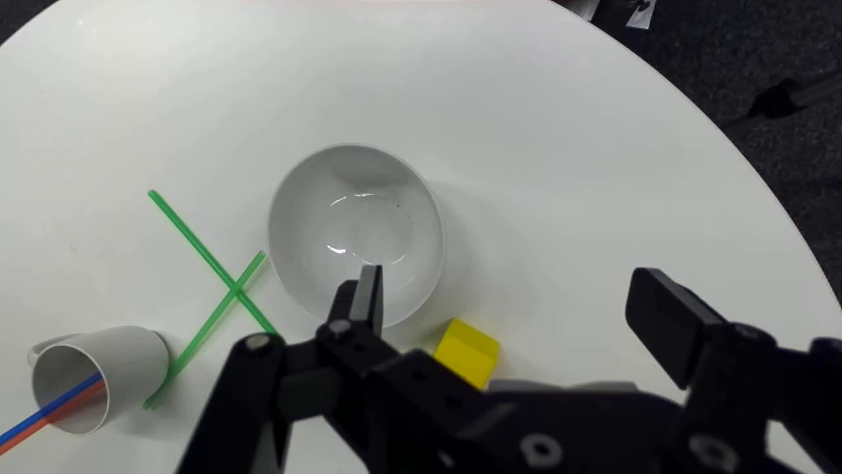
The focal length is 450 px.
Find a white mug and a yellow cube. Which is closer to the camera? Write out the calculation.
White mug: at (121, 351), depth ≈ 44.2 cm
Yellow cube: at (466, 353), depth ≈ 38.6 cm
Comparison: 38.6 < 44.2
Closer: yellow cube
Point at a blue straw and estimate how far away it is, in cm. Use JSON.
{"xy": [86, 384], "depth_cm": 45.8}
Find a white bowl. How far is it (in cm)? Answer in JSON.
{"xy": [355, 218], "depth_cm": 43.7}
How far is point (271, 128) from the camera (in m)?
0.456
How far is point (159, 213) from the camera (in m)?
0.496
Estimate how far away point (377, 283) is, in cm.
14.8
